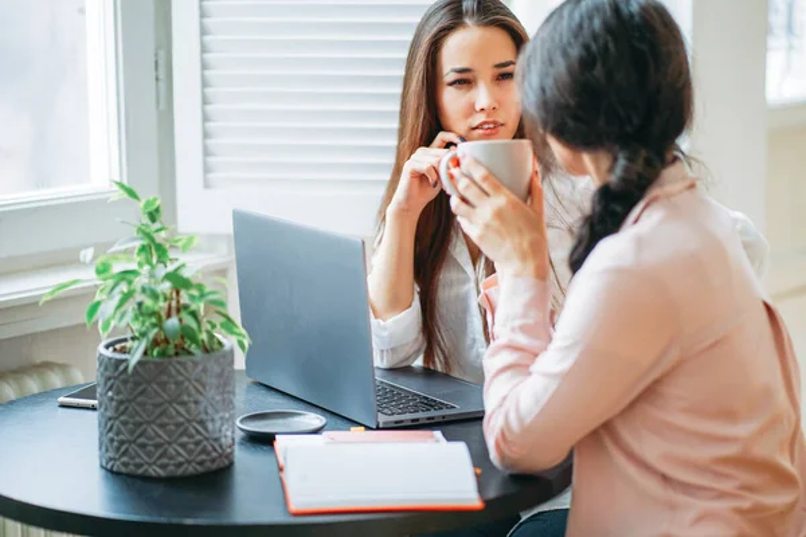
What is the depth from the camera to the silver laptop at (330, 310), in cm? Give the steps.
Edges: (234, 211), (482, 415)
True size across the view ≈ 38.3 cm
Size in the image = √((482 − 234)² + (415 − 211)²) = 321 px
Focal length ≈ 1990 px
Depth = focal length × true size / size in the image = 1990 × 38.3 / 321 = 237.4 cm
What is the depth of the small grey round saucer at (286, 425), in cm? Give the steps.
Edges: (238, 428), (325, 417)
True size across the view ≈ 10.0 cm
Size in the image = √((325 − 238)² + (428 − 417)²) = 88 px
Depth = focal length × true size / size in the image = 1990 × 10.0 / 88 = 226.1 cm
